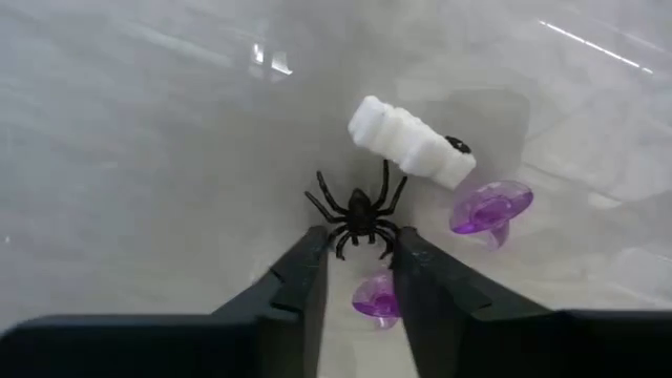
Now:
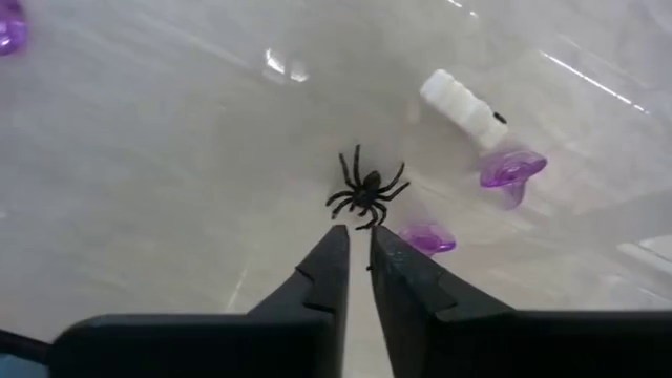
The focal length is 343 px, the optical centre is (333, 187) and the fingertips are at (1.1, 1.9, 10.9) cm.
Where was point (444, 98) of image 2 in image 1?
[375, 139]
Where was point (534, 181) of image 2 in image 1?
[522, 216]
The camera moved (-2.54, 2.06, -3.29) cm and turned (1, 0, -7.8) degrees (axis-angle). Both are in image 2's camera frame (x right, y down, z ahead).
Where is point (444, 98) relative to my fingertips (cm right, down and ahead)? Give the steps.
Match in image 1: (375, 139)
Lens distortion: small
With the camera's turn undone = (375, 139) rotated by (-1, 0, 7.8) degrees = (381, 151)
Disparity in x = 381 − 444 = -63 px
Pixels from centre = 381 − 333 = 48 px
Depth = (focal length × move right − pixels from centre × move ahead) / disparity = (343 × (-2.54) − 48 × (-3.29)) / (-63) = (-871.22 − (-157.92)) / (-63) = -713.3 / (-63) = 11.3 cm
Right of the camera = (x − centre x) × depth / focal length = (444 − 333) × 11.3 / 343 = 3.7 cm
Down from the camera = (y − centre y) × depth / focal length = (98 − 187) × 11.3 / 343 = -2.9 cm
Offset = (right, down, depth) − fingertips = (3.7, -2.9, 11.3) − (1.1, 1.9, 10.9) = (2.6, -4.8, 0.4) cm
Would the fingertips close on that exact spot? no
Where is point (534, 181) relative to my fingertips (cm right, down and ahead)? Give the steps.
Match in image 1: (522, 216)
Lens distortion: small
With the camera's turn undone = (522, 216) rotated by (-1, 0, 7.8) degrees = (516, 247)
Disparity in y = 247 − 181 = 66 px
Pixels from centre = 247 − 187 = 60 px
Depth = (focal length × move down − pixels from centre × move ahead) / disparity = (343 × 2.06 − 60 × (-3.29)) / 66 = (706.58 − (-197.4)) / 66 = 903.98 / 66 = 13.7 cm
Right of the camera = (x − centre x) × depth / focal length = (534 − 333) × 13.7 / 343 = 8.0 cm
Down from the camera = (y − centre y) × depth / focal length = (181 − 187) × 13.7 / 343 = -0.2 cm
Offset = (right, down, depth) − fingertips = (8.0, -0.2, 13.7) − (1.1, 1.9, 10.9) = (6.9, -2.1, 2.8) cm
Would the fingertips close on that exact spot? no
